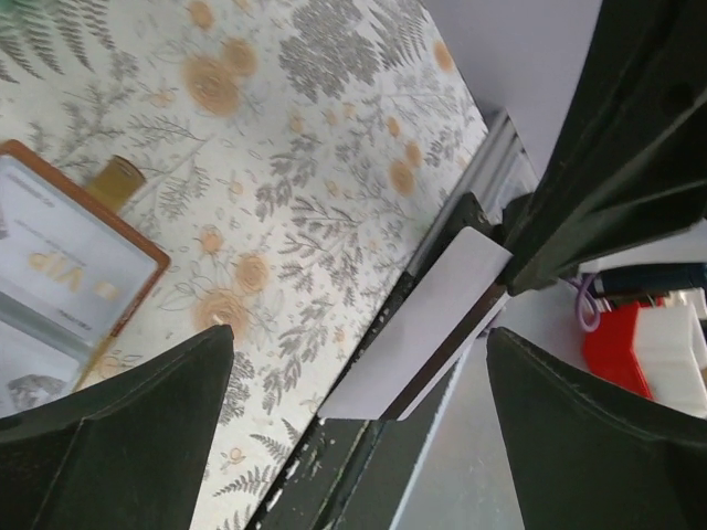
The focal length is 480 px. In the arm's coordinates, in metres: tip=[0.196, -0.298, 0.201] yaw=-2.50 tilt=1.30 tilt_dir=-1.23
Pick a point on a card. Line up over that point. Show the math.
Card: at (11, 232)
Going straight down, the gripper lands at: (124, 367)
Error right in the image: about -0.068 m
Error up in the image: about 0.061 m
Image right, in the arm's axes = (cos(yaw), sin(yaw)) = (cos(-2.50), sin(-2.50)) = (-0.801, -0.598)
Image up, in the arm's axes = (-sin(yaw), cos(yaw)) = (0.598, -0.801)
Move = error right * image right + error up * image up = -0.068 * (-0.801, -0.598) + 0.061 * (0.598, -0.801) = (0.091, -0.008) m
Goal = tip + move = (0.196, -0.298) + (0.091, -0.008) = (0.287, -0.306) m
Length of the move = sqrt(0.091^2 + (-0.008)^2) = 0.091 m
Lined up before the move (within 0.02 m)? 0.091 >= 0.02, so no
